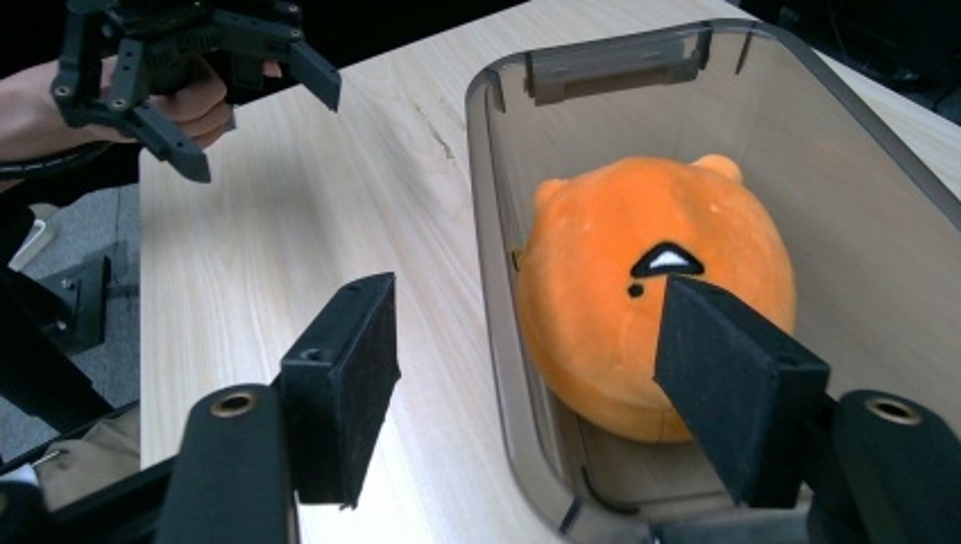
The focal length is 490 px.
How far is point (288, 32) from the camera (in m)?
0.296
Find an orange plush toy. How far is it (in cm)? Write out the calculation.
Location: (651, 218)
Edges: (651, 159), (659, 440)
Apparent span = √((659 − 651)² + (440 − 159)²) = 281 px
Real span ≈ 12.4 cm
Depth = focal length × real span / apparent span = 490 × 12.4 / 281 = 21.6 cm
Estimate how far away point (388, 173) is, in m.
0.416
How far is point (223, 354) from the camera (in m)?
0.328
